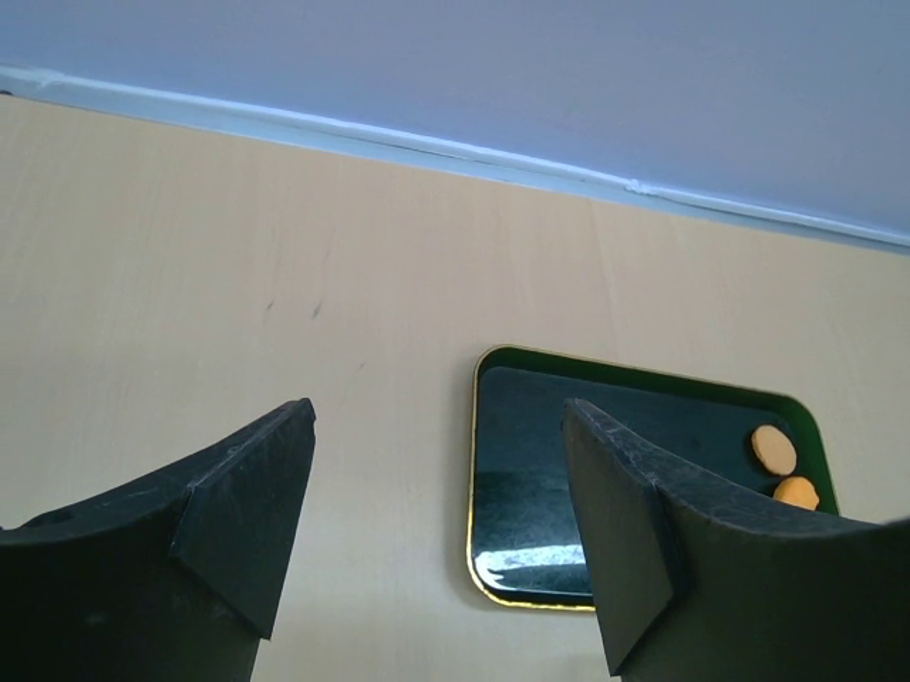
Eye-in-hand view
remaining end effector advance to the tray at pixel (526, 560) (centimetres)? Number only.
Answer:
4.4
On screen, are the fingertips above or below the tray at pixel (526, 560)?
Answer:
above
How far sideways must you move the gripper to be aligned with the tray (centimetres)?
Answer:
right 5.2
